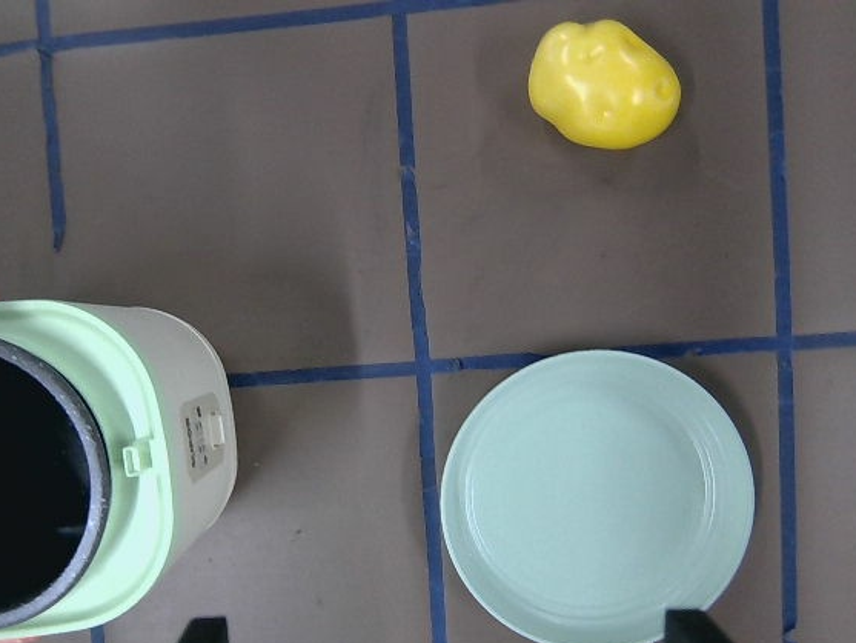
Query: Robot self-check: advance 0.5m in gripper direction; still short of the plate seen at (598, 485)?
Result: No
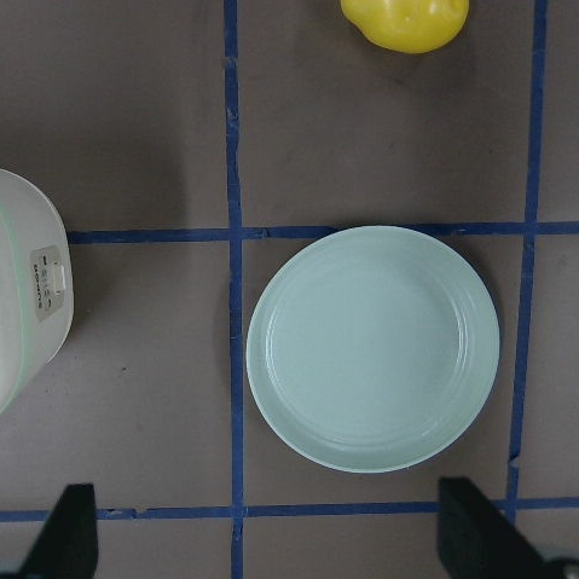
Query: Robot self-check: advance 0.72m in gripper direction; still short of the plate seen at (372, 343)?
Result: No
